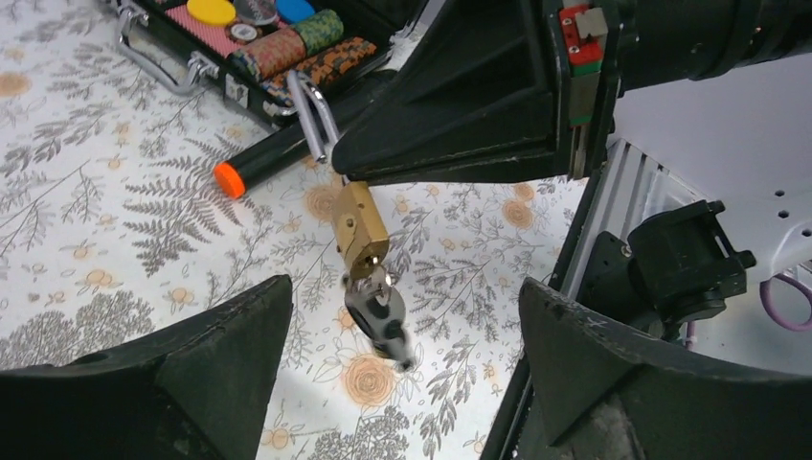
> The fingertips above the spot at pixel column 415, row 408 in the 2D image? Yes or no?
Yes.
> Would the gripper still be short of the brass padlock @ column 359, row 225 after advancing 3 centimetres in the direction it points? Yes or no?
no
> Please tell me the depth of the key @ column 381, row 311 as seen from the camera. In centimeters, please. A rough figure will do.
It's 15 centimetres away.
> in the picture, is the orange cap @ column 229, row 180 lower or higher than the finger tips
The orange cap @ column 229, row 180 is higher in the picture.
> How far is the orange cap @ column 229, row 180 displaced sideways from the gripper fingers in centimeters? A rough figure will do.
Best guess: 15 centimetres to the left.
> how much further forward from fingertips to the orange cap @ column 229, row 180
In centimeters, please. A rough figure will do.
I'd say 18 centimetres.
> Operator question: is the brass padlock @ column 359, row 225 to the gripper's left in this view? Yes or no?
yes
